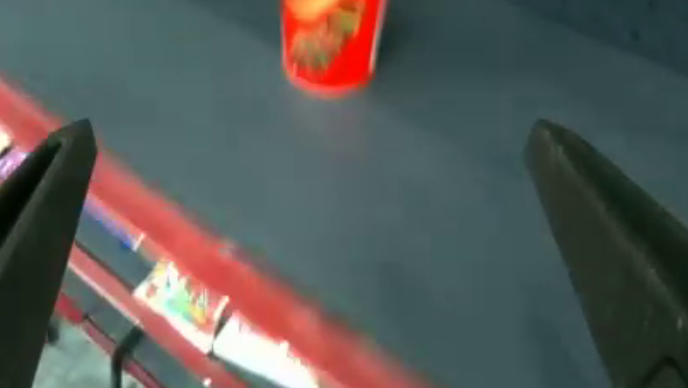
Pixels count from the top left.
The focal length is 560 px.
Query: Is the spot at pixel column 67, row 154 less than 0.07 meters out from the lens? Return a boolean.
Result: false
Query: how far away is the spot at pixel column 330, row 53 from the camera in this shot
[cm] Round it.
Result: 35 centimeters
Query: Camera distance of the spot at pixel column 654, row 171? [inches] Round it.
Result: 15 inches
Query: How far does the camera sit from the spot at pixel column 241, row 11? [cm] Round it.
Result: 42 centimeters
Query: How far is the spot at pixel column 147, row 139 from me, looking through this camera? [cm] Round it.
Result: 35 centimeters
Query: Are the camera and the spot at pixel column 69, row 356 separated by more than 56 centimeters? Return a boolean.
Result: true
